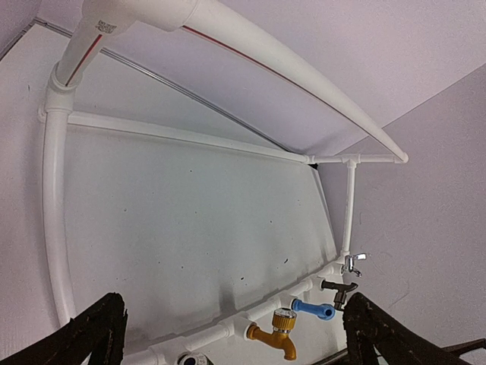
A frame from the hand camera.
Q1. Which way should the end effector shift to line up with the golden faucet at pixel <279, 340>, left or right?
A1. Right

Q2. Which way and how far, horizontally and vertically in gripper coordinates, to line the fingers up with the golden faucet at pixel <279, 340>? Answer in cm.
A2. Right: 6.7 centimeters, then down: 30.1 centimeters

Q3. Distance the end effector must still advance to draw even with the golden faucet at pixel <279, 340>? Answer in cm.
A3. 14.8 centimeters

